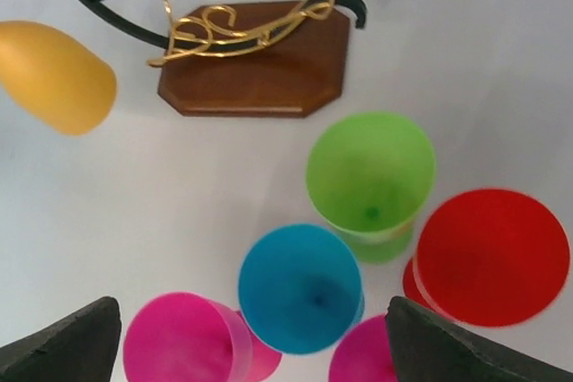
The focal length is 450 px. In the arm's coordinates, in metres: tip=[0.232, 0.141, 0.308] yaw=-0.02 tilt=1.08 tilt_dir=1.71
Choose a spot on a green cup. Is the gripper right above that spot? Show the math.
Green cup: pixel (371, 168)
Spot straight below the gripper: (336, 319)
Error right in the picture ~ 0.040 m
Error up in the picture ~ 0.111 m
Picture right, in the arm's axes = (cos(yaw), sin(yaw)) = (cos(-0.02), sin(-0.02)) = (1.000, -0.020)
Picture up, in the arm's axes = (-sin(yaw), cos(yaw)) = (0.020, 1.000)
Move = error right * picture right + error up * picture up = 0.040 * (1.000, -0.020) + 0.111 * (0.020, 1.000) = (0.042, 0.110) m
Goal = tip + move = (0.232, 0.141) + (0.042, 0.110) = (0.274, 0.251) m
Distance to move = sqrt(0.042**2 + 0.110**2) = 0.118 m
Lined up (within 0.02 m)? 0.118 >= 0.02, so no
